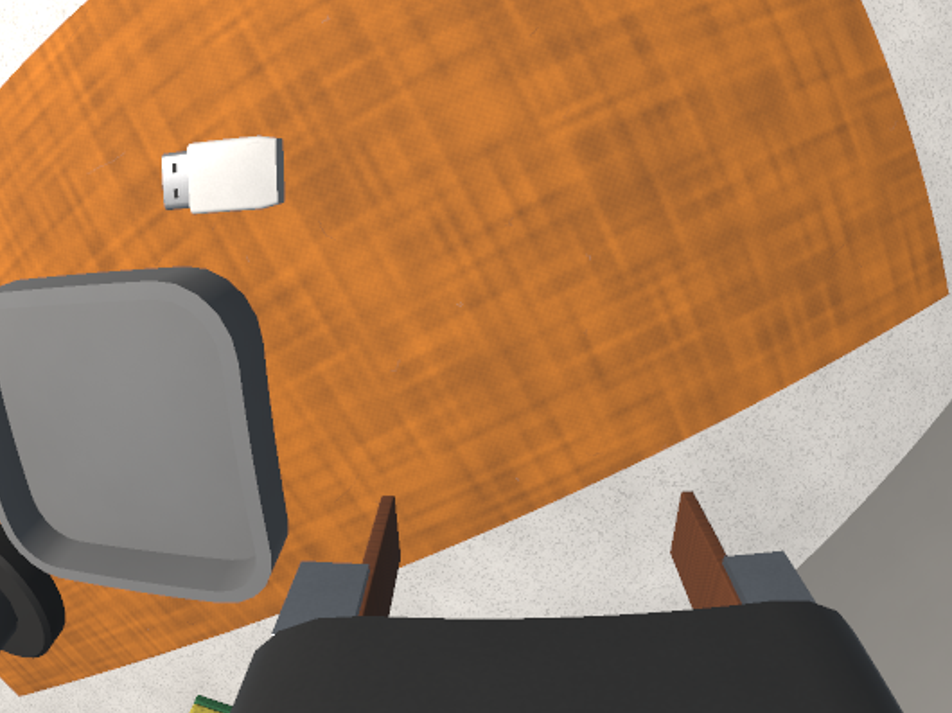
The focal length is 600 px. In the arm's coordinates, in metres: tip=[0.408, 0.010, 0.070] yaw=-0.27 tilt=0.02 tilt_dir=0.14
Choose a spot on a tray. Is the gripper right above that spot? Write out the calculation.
Tray: pixel (126, 428)
Going straight down, the gripper lands at: (517, 393)
Error right in the picture ~ -0.155 m
Error up in the picture ~ -0.012 m
Picture right, in the arm's axes = (cos(yaw), sin(yaw)) = (cos(-0.27), sin(-0.27)) = (0.964, -0.267)
Picture up, in the arm's axes = (-sin(yaw), cos(yaw)) = (0.267, 0.964)
Move = error right * picture right + error up * picture up = -0.155 * (0.964, -0.267) + (-0.012) * (0.267, 0.964) = (-0.153, 0.030) m
Goal = tip + move = (0.408, 0.010) + (-0.153, 0.030) = (0.255, 0.040) m
Distance to move = sqrt((-0.153)**2 + 0.030**2) = 0.156 m
Lined up (within 0.02 m)? 0.156 >= 0.02, so no
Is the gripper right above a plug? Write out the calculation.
Plug: pixel (225, 175)
Going straight down, the gripper lands at: (517, 393)
Error right in the picture ~ -0.094 m
Error up in the picture ~ 0.081 m
Picture right, in the arm's axes = (cos(yaw), sin(yaw)) = (cos(-0.27), sin(-0.27)) = (0.964, -0.267)
Picture up, in the arm's axes = (-sin(yaw), cos(yaw)) = (0.267, 0.964)
Move = error right * picture right + error up * picture up = -0.094 * (0.964, -0.267) + 0.081 * (0.267, 0.964) = (-0.069, 0.103) m
Goal = tip + move = (0.408, 0.010) + (-0.069, 0.103) = (0.339, 0.113) m
Distance to move = sqrt((-0.069)**2 + 0.103**2) = 0.124 m
Lined up (within 0.02 m)? 0.124 >= 0.02, so no
